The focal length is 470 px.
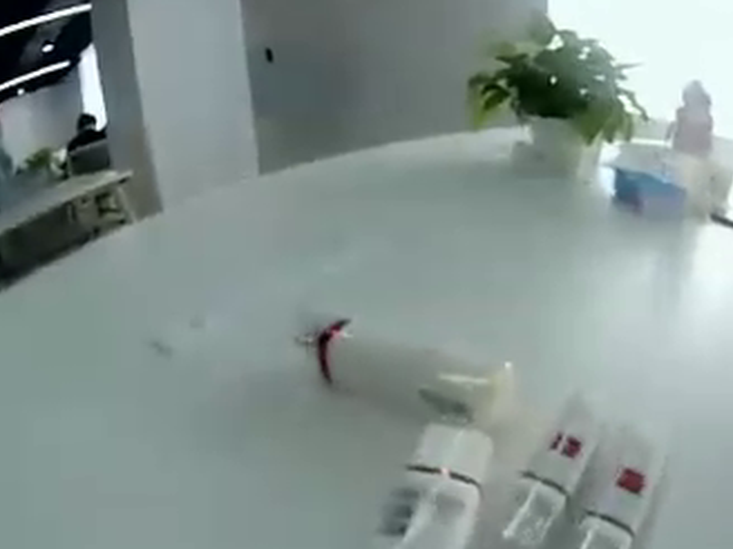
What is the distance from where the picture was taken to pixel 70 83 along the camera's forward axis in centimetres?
394.2

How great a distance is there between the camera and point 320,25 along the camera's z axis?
2.751 meters

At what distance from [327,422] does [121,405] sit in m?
0.176

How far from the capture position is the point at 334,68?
281.3cm

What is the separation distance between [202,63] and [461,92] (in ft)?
4.551

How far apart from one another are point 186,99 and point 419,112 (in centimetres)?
127.1

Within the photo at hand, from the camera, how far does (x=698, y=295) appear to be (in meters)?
0.427

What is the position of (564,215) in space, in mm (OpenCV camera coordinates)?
(292, -103, 671)

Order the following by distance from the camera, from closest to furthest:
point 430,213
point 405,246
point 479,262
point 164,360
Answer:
point 164,360, point 479,262, point 405,246, point 430,213

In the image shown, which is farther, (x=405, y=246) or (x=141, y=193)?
(x=141, y=193)

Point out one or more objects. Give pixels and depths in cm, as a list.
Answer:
- potted plant (557, 81): 87.8 cm
- white bottle (407, 371): 28.1 cm
- white round table (94, 438): 29.6 cm

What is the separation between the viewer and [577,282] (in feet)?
1.492

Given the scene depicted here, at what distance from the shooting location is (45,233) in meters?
2.204

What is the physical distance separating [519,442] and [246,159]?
2708 mm

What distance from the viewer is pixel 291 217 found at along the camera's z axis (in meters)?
0.732

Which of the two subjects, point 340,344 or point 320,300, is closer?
point 340,344

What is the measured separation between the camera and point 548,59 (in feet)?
2.911

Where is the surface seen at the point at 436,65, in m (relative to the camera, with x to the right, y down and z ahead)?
(0.368, -1.206, 2.473)
